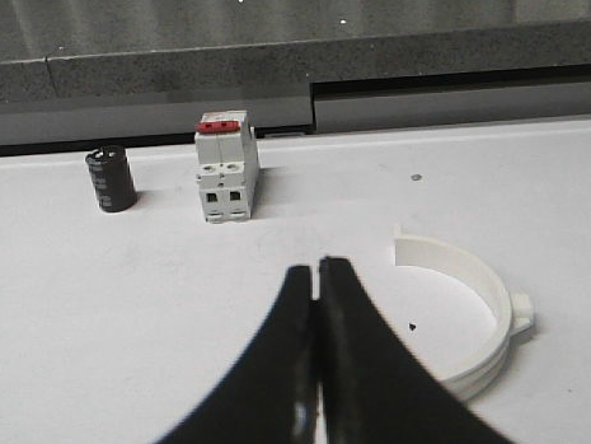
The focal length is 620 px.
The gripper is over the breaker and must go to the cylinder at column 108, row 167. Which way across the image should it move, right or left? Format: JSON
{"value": "left"}
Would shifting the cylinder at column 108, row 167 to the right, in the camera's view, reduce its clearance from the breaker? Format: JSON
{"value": "yes"}
